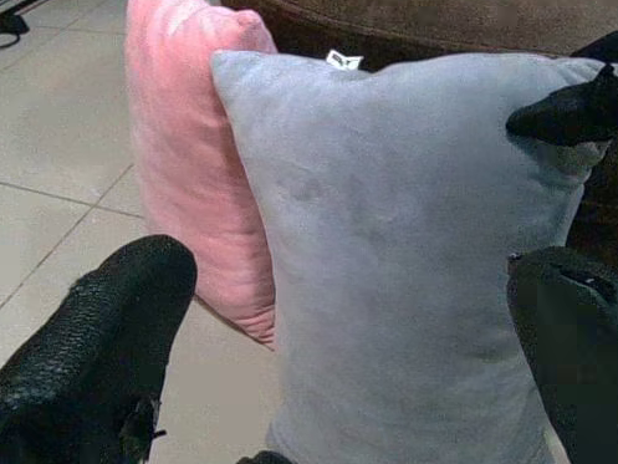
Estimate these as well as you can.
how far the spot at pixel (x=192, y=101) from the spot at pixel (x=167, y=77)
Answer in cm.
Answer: Best guess: 3.5 cm.
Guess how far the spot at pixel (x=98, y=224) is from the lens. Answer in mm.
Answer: Estimated at 805 mm.
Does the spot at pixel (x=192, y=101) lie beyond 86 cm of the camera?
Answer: no
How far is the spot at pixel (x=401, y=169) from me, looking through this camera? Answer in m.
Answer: The camera is 0.303 m from the spot at pixel (x=401, y=169).
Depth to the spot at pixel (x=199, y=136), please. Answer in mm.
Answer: It's 452 mm away.
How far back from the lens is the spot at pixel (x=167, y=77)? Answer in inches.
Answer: That's 17.4 in.
